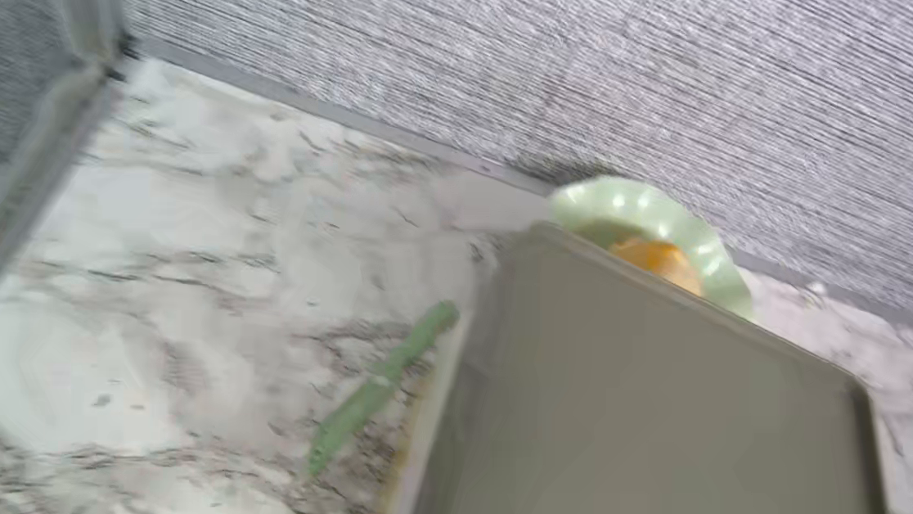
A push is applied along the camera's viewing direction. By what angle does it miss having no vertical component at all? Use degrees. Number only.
54
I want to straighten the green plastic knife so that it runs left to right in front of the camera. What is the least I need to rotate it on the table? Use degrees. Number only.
50
